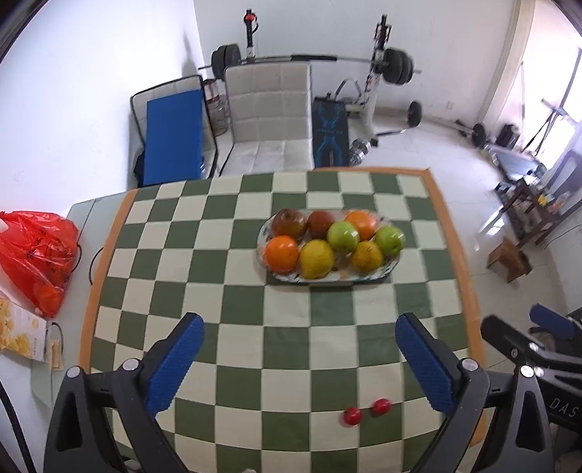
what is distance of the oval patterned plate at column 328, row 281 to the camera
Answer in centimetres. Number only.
39.2

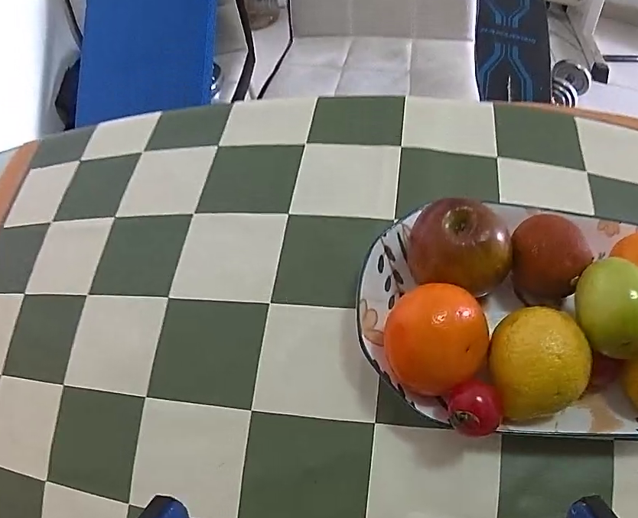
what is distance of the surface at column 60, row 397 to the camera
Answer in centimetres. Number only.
30.8

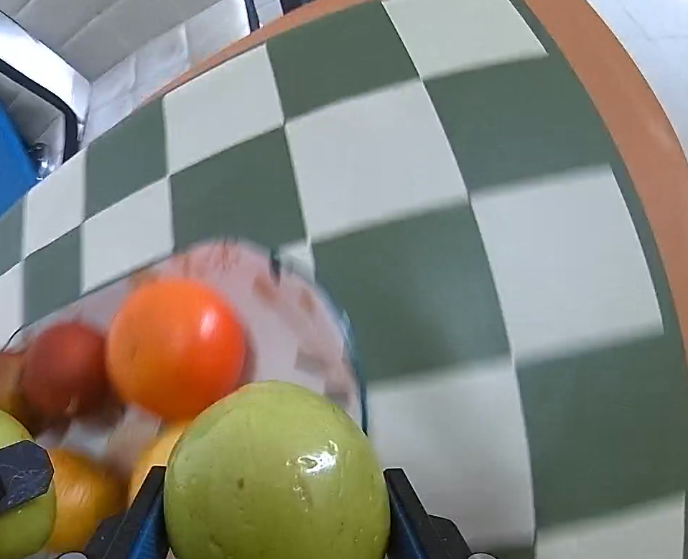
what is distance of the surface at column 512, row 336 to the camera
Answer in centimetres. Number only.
18.0

